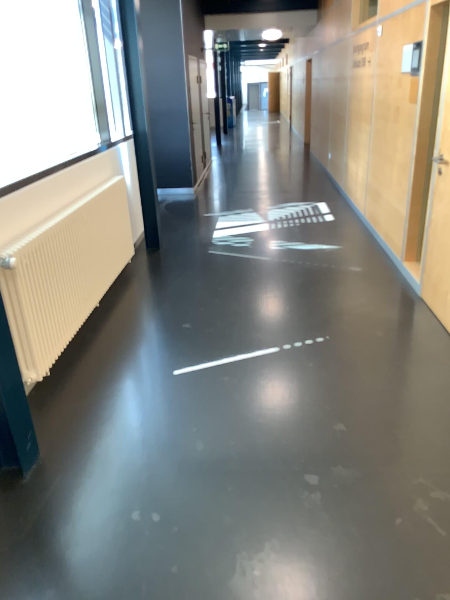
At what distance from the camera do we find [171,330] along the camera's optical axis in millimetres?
3441

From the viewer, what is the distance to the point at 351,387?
272cm

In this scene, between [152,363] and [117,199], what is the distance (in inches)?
72.4

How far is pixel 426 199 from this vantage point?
12.7 feet

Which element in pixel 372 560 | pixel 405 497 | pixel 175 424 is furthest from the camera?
pixel 175 424

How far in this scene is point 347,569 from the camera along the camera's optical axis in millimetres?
1712

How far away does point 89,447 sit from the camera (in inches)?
92.4

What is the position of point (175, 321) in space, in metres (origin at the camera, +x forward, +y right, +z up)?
(3.57, -0.35, -0.20)

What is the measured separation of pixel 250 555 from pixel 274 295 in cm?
236

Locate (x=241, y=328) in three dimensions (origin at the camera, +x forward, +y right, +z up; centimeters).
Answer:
(344, 12, -24)

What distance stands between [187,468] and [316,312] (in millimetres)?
1771

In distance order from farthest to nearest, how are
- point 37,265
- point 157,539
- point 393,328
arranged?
point 393,328 → point 37,265 → point 157,539

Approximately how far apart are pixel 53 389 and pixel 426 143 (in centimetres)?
320

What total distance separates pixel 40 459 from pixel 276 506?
3.62ft

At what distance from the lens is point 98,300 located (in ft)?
12.6

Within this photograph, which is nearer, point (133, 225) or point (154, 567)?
point (154, 567)

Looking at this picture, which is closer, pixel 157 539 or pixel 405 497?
pixel 157 539

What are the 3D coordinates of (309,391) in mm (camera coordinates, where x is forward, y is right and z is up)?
(2703, 467, -536)

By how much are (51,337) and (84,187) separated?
1.34m

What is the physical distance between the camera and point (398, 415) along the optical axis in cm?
249

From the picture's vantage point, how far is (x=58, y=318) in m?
2.96

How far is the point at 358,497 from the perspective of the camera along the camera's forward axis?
6.55ft

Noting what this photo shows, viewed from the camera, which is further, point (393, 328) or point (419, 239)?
point (419, 239)
